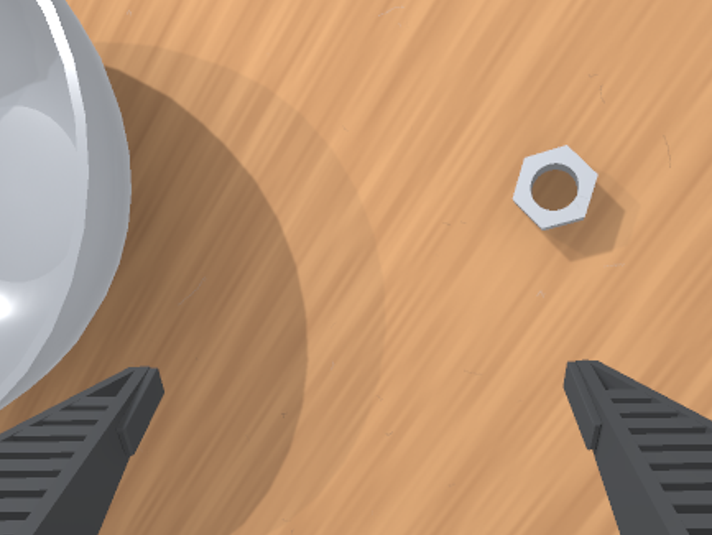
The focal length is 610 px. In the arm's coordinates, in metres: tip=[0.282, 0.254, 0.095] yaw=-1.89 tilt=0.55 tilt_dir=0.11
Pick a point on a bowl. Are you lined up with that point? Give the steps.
Bowl: pixel (9, 170)
Going straight down, the gripper lands at: (435, 337)
Gap right in the picture ≈ -0.149 m
Gap up in the picture ≈ 0.057 m
Picture right, in the arm's axes = (cos(yaw), sin(yaw)) = (cos(-1.89), sin(-1.89)) = (-0.314, -0.949)
Picture up, in the arm's axes = (-sin(yaw), cos(yaw)) = (0.949, -0.314)
Move = gap right × picture right + gap up × picture up = -0.149 × (-0.314, -0.949) + 0.057 × (0.949, -0.314) = (0.101, 0.124) m
Goal = tip + move = (0.282, 0.254) + (0.101, 0.124) = (0.383, 0.378) m
Distance to move = √(0.101² + 0.124²) = 0.160 m
Lined up (within 0.02 m)? 0.160 ≥ 0.02, so no
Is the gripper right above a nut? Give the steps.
Nut: pixel (550, 163)
Going straight down, the gripper lands at: (435, 337)
Gap right in the picture ≈ 0.033 m
Gap up in the picture ≈ 0.047 m
Picture right, in the arm's axes = (cos(yaw), sin(yaw)) = (cos(-1.89), sin(-1.89)) = (-0.314, -0.949)
Picture up, in the arm's axes = (-sin(yaw), cos(yaw)) = (0.949, -0.314)
Move = gap right × picture right + gap up × picture up = 0.033 × (-0.314, -0.949) + 0.047 × (0.949, -0.314) = (0.034, -0.046) m
Goal = tip + move = (0.282, 0.254) + (0.034, -0.046) = (0.316, 0.208) m
Distance to move = √(0.034² + (-0.046)²) = 0.057 m
Lined up (within 0.02 m)? 0.057 ≥ 0.02, so no
